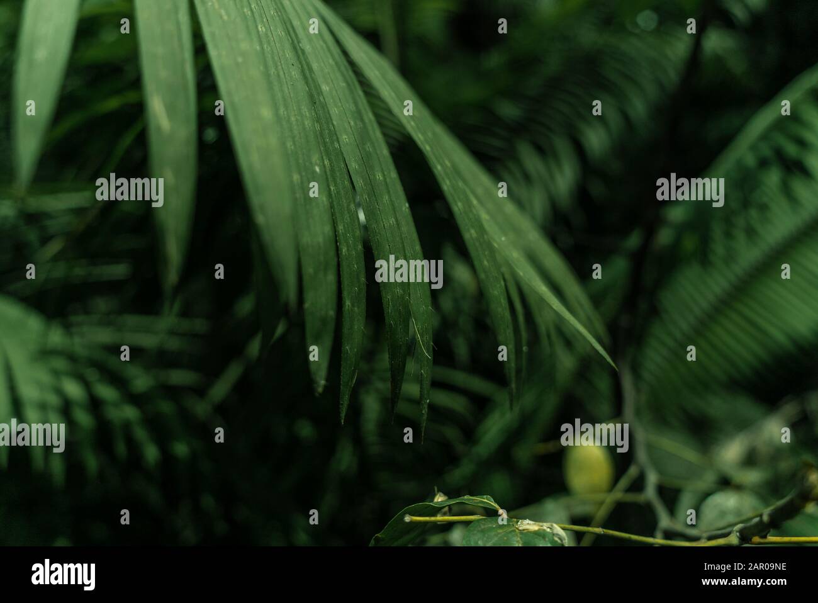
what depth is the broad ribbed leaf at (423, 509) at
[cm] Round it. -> 58
